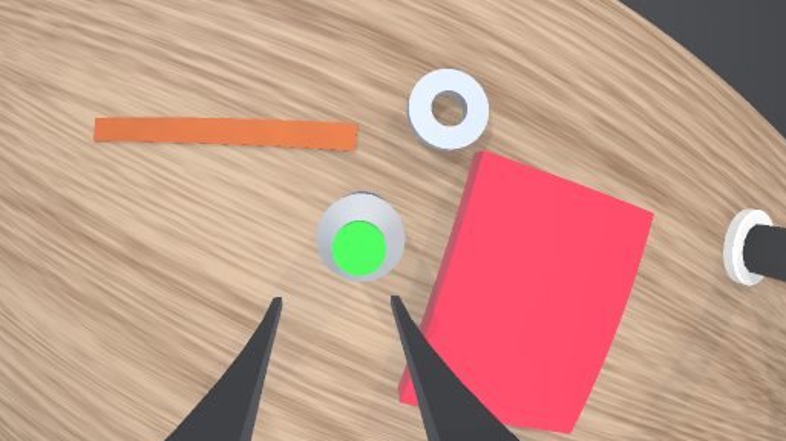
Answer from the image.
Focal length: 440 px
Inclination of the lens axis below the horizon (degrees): 84
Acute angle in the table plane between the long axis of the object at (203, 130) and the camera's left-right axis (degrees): 4
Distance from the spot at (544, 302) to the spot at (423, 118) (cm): 19
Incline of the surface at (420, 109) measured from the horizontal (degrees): 0
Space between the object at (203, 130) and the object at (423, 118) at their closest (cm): 5
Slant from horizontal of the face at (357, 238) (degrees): 0
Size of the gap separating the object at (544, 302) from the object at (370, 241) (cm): 5
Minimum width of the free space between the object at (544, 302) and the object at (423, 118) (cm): 1
